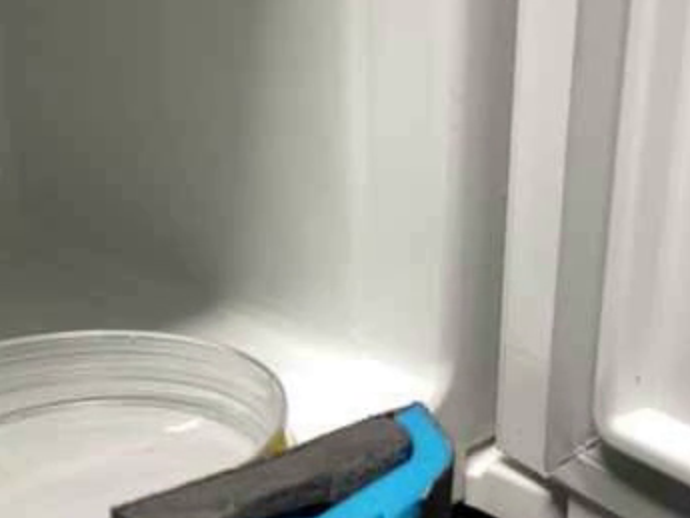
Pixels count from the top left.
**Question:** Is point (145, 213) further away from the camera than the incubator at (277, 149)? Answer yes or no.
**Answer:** Yes.

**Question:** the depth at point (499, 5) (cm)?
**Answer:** 19.9cm.

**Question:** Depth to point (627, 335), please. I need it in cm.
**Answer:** 18.6cm.

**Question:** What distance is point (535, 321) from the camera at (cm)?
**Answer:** 20.9cm.

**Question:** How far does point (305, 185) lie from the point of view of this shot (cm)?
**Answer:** 24.7cm.

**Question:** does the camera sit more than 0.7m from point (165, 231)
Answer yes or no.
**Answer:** No.

